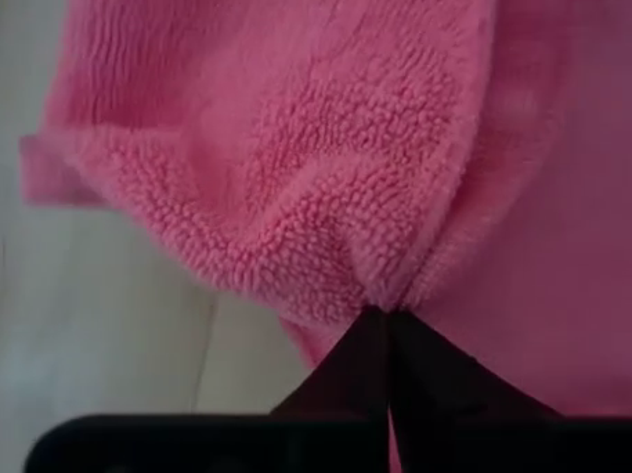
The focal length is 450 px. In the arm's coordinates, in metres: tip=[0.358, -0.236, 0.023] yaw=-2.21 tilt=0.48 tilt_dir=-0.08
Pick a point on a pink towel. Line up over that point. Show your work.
Pink towel: pixel (320, 136)
Where the gripper would land: (401, 322)
Error right in the image ≈ -0.015 m
Error up in the image ≈ 0.047 m
Image right, in the arm's axes = (cos(yaw), sin(yaw)) = (cos(-2.21), sin(-2.21)) = (-0.597, -0.803)
Image up, in the arm's axes = (-sin(yaw), cos(yaw)) = (0.803, -0.597)
Move = error right × image right + error up × image up = -0.015 × (-0.597, -0.803) + 0.047 × (0.803, -0.597) = (0.047, -0.016) m
Target = tip + move = (0.358, -0.236) + (0.047, -0.016) = (0.405, -0.252) m
Length of the move = √(0.047² + (-0.016)²) = 0.050 m
Already lined up (within 0.02 m)? 0.050 ≥ 0.02, so no
